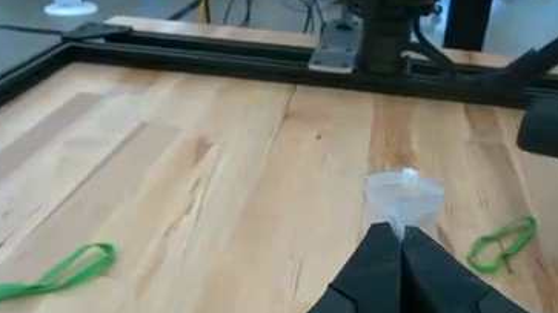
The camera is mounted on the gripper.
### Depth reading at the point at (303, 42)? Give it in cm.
It's roughly 66.5 cm from the lens.

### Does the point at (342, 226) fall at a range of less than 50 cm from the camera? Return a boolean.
True

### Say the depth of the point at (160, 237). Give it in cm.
Roughly 35.7 cm.

